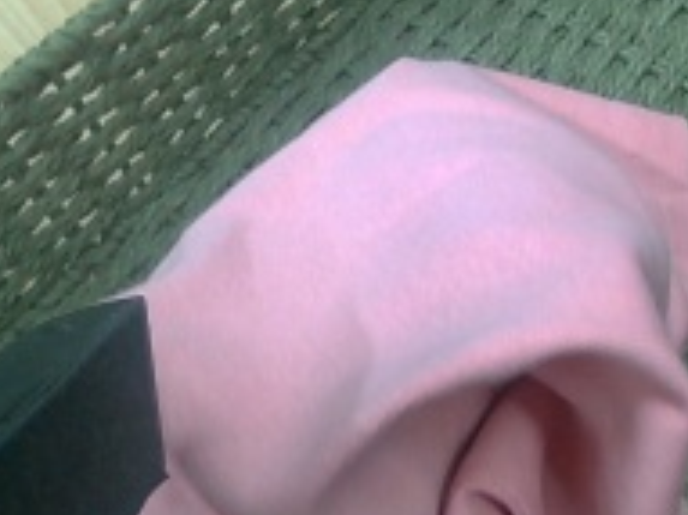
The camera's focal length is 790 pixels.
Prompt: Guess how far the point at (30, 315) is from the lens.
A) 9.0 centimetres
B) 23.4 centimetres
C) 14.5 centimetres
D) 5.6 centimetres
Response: B

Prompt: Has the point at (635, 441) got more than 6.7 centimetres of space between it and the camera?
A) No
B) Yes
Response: B

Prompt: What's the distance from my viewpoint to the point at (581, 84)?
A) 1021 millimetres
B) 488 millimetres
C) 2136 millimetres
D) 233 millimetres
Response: D

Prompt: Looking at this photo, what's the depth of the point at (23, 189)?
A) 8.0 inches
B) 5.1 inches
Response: A

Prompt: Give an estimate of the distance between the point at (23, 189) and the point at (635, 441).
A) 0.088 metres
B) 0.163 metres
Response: B

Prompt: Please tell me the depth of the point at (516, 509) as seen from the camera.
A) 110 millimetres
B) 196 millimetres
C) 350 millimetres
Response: A

